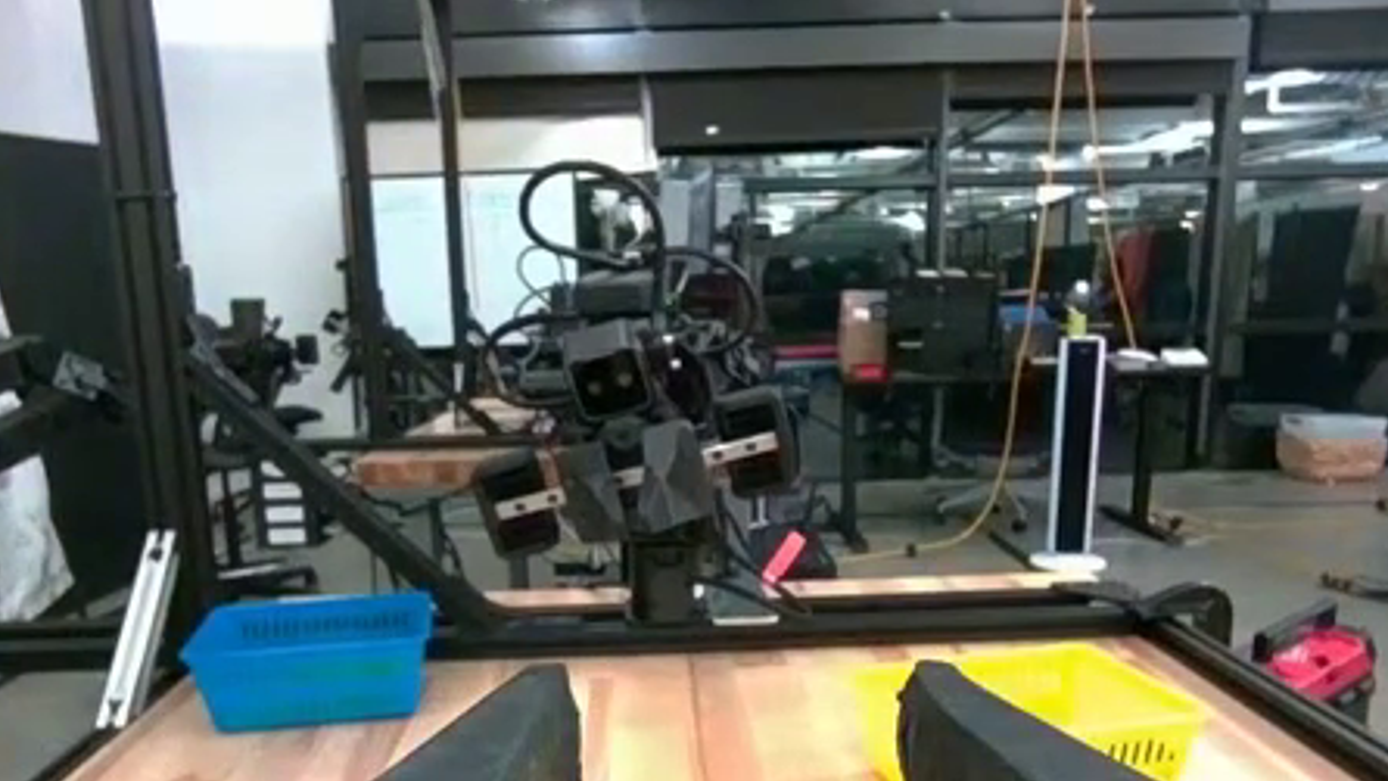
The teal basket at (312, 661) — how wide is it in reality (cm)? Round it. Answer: 14 cm
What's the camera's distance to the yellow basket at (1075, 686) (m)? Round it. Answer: 0.59 m
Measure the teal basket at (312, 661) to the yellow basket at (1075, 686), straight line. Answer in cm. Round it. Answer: 46 cm
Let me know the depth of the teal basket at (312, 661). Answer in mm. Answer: 637 mm
